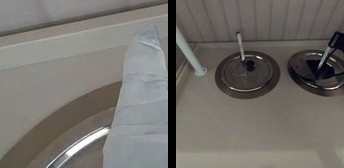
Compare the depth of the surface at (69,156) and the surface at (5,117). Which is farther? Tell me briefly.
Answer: Farther: the surface at (5,117)
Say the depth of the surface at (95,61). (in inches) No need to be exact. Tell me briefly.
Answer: 13 inches from the camera.
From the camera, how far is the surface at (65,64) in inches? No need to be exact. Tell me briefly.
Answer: Maybe 14 inches.
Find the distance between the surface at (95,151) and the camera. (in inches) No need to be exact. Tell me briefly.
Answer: Roughly 11 inches from the viewpoint.
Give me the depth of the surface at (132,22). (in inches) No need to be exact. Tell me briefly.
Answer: 13 inches.
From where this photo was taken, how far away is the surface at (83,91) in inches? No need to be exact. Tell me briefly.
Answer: Somewhere near 13 inches.
